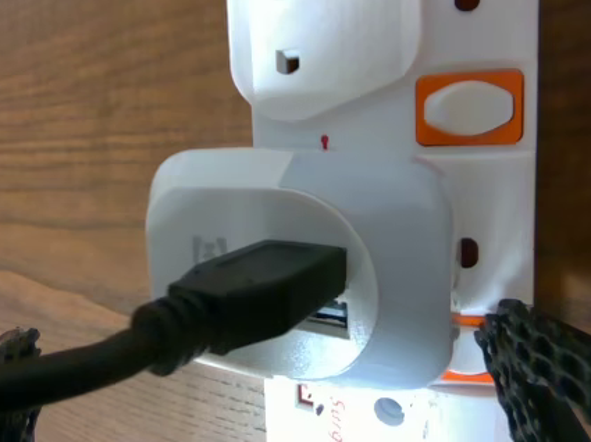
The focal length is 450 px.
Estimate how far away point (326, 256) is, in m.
0.07
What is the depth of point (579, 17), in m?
0.10
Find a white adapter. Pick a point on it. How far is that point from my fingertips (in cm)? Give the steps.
Where the fingertips would meet: at (243, 355), depth ≈ 9.5 cm
White adapter: at (383, 27), depth ≈ 10.0 cm
Ahead = object depth - fingertip depth = 10.0 - 9.5 = 0.5 cm
Right of the fingertips ≈ 3.1 cm
Down from the fingertips ≈ -7.1 cm
Straight-line distance = sqrt(ahead^2 + right^2 + down^2) = sqrt(0.5^2 + 3.1^2 + (-7.1)^2) = 7.8 cm
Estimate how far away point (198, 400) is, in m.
0.18
